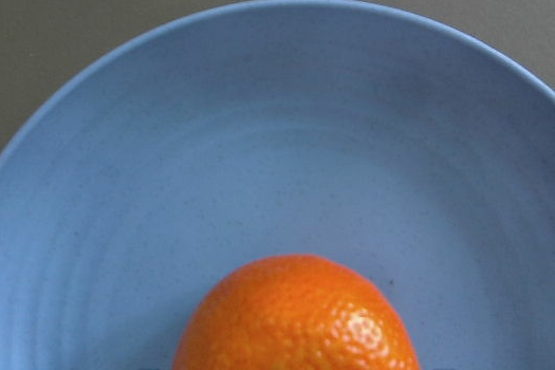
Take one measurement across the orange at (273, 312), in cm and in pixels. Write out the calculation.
Physical size ≈ 6.0 cm
Opposite edges: (195, 312), (395, 312)
Size in the image = 395 − 195 = 200 px
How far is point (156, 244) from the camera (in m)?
0.177
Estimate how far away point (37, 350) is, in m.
0.165
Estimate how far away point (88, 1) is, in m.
0.191
